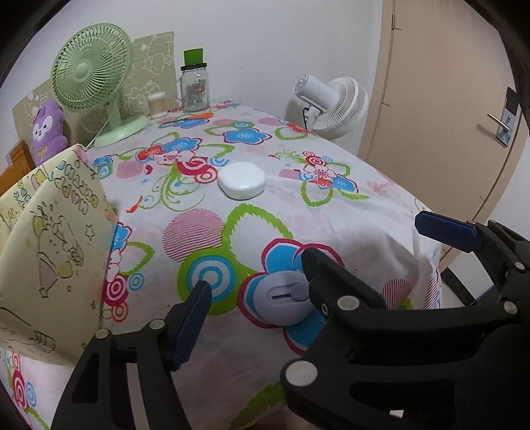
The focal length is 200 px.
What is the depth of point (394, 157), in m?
0.957
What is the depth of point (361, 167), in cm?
26.3
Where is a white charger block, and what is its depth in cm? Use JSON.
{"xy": [241, 181], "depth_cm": 19.7}
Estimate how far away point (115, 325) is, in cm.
10.6
